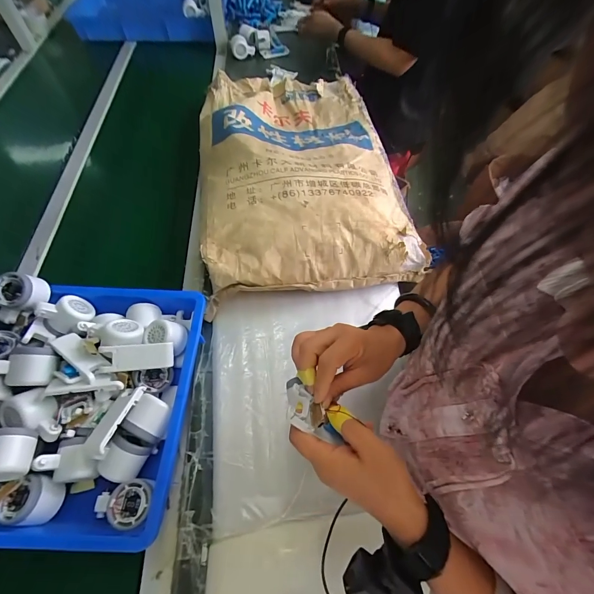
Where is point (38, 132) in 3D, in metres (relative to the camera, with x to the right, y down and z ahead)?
(-1.049, -0.666, 1.292)

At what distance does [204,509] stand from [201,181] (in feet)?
2.122

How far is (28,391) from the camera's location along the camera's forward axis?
453mm

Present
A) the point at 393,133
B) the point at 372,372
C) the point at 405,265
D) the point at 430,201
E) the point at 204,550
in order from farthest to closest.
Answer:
the point at 430,201 → the point at 393,133 → the point at 405,265 → the point at 204,550 → the point at 372,372

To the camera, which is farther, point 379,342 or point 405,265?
point 405,265

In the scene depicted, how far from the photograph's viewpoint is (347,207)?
62.8 cm

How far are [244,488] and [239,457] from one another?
4.3 cm

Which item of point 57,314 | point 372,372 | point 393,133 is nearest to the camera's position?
point 372,372

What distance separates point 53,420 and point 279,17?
175.3 centimetres

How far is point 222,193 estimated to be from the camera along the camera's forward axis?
0.649 m

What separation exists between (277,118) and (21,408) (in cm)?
85.6

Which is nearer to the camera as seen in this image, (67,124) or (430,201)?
(67,124)

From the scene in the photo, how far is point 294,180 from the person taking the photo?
63.2 cm

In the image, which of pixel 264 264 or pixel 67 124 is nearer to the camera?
pixel 264 264

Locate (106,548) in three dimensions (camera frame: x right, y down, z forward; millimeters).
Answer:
(-229, 302, 383)

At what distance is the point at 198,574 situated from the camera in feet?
1.398

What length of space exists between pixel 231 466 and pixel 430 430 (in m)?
0.322

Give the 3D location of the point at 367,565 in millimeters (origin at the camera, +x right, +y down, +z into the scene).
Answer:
(59, 224, 265)

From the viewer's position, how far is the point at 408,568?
25.3cm

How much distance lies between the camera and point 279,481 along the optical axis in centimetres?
48.5

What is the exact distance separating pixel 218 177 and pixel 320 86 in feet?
1.708

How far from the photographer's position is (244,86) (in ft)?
3.035

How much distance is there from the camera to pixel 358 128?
0.869 metres
